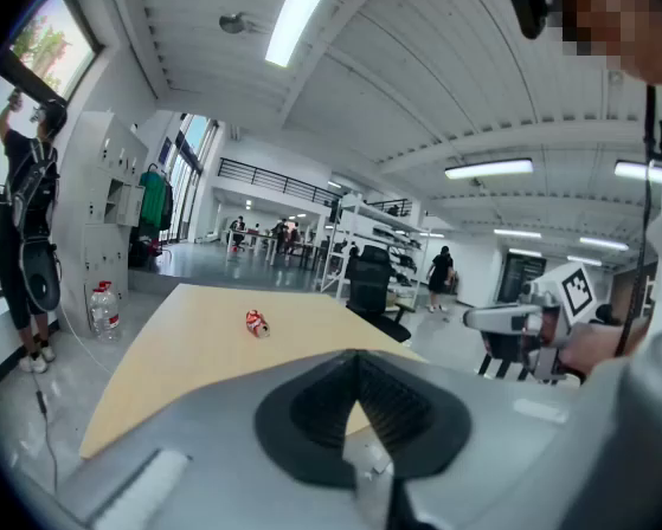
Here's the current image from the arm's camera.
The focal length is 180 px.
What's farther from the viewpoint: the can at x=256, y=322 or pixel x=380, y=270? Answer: Pixel x=380, y=270
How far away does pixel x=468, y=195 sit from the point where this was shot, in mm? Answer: 2882 mm
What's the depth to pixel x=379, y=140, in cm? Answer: 219.1 cm
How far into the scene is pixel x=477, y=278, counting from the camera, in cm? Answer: 453.2 cm
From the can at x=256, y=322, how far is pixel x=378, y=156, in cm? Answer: 305.3 cm
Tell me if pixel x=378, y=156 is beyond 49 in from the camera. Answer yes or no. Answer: Yes
